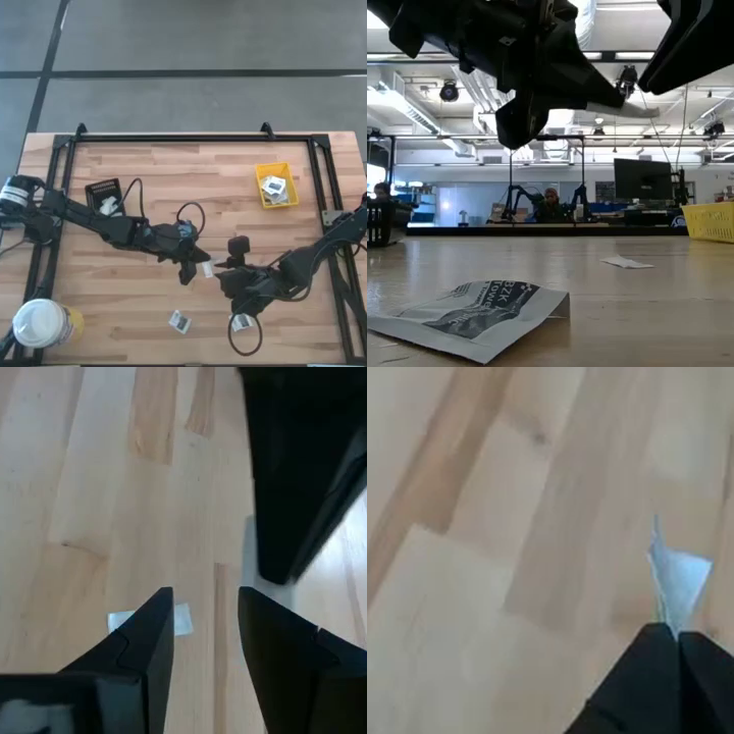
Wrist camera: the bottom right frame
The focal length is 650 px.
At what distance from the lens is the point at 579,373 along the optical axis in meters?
0.34

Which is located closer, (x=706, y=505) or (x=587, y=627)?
(x=587, y=627)

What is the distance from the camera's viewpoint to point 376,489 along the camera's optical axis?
257 mm

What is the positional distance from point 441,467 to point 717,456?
0.16 m

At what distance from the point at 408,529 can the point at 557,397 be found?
0.12 m

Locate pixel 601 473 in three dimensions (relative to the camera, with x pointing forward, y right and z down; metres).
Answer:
(0.311, 0.025, -0.037)

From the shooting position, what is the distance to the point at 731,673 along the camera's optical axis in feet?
0.28

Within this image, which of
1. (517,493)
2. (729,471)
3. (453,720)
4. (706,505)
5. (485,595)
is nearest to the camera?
(453,720)

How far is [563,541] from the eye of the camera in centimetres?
28.0

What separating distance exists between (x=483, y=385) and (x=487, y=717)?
0.16 metres

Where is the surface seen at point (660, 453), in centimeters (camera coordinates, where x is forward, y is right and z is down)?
(33.5, 5.9, -5.1)

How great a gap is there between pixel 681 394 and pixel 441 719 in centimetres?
23.9

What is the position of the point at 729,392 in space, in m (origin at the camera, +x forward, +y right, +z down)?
(0.393, 0.112, -0.099)

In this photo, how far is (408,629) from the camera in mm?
233

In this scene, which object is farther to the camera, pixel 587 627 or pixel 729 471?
pixel 729 471

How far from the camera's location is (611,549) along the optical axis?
28.8 centimetres

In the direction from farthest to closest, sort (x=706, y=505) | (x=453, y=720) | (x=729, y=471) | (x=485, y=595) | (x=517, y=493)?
(x=729, y=471), (x=706, y=505), (x=517, y=493), (x=485, y=595), (x=453, y=720)

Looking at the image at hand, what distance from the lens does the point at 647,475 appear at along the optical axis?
0.32 metres

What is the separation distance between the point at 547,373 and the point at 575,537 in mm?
99

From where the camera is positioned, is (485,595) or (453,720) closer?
(453,720)

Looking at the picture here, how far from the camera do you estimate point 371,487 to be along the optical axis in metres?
0.26

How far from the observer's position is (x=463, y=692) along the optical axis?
228 millimetres

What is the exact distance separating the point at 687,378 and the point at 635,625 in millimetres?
181
